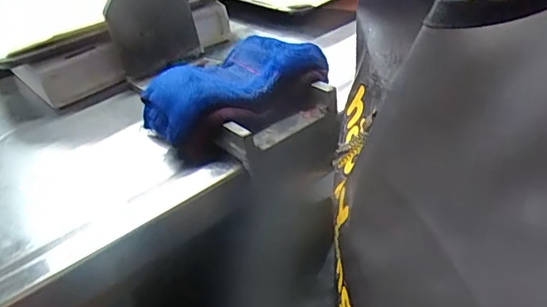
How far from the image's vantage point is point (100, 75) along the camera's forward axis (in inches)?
23.77

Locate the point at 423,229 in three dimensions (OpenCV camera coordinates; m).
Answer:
(0.052, 0.026, 0.171)

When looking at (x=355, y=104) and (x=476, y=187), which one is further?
(x=355, y=104)

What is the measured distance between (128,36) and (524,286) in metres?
0.483

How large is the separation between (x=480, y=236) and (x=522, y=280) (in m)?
0.018

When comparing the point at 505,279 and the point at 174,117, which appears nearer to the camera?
the point at 505,279

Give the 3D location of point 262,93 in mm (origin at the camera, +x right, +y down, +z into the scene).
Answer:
(-10, -53, 441)

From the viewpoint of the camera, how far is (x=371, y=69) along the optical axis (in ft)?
0.869

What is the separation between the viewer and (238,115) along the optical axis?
0.431m

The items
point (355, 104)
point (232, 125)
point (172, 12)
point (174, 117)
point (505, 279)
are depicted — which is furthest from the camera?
point (172, 12)

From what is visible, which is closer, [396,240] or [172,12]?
[396,240]

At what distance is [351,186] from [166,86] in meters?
0.295

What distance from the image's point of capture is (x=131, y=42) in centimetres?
53.1

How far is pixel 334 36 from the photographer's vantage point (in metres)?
0.632

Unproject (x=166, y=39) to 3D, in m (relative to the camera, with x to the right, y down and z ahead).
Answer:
(-0.121, -0.129, 0.560)

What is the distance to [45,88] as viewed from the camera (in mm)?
540

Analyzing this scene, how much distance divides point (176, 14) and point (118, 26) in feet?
0.240

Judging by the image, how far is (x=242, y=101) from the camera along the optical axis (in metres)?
0.441

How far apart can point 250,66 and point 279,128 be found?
0.082m

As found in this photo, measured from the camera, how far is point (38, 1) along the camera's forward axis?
2.721 feet

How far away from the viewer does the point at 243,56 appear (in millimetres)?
486

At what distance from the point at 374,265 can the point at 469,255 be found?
51 millimetres

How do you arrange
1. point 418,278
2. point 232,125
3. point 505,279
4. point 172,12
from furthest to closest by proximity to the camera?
point 172,12 > point 232,125 > point 418,278 > point 505,279
